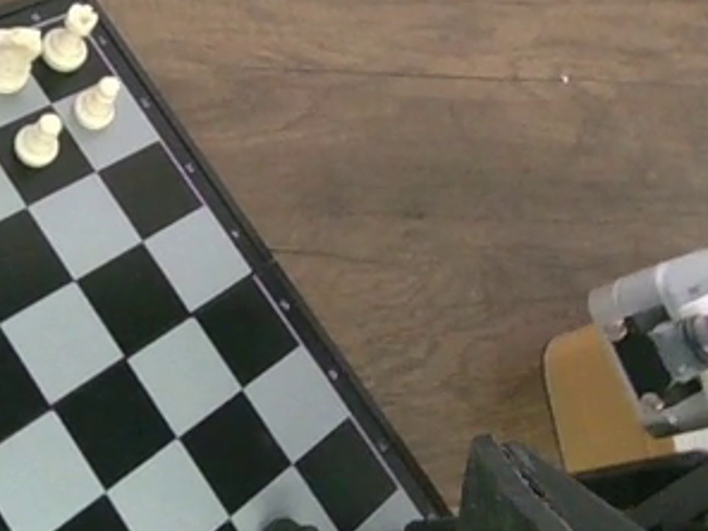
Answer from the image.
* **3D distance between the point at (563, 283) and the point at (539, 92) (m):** 0.110
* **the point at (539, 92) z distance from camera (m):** 0.518
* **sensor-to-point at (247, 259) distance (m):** 0.365
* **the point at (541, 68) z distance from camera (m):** 0.527
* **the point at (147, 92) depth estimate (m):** 0.367
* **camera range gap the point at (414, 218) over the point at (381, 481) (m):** 0.077
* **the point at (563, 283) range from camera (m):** 0.474
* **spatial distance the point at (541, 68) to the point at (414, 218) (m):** 0.145
